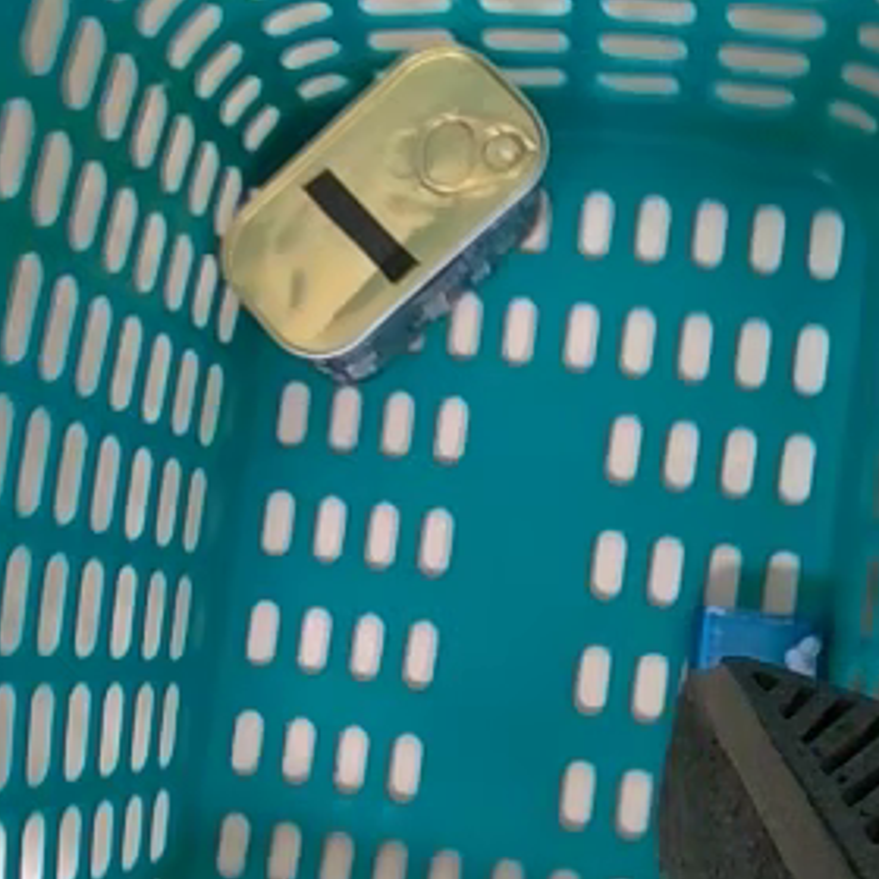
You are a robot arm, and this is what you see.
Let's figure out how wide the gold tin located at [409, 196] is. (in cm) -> About 6.3 cm.
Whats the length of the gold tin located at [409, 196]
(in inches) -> Approximately 4.0 in.
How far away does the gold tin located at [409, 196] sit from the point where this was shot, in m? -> Estimated at 0.365 m.
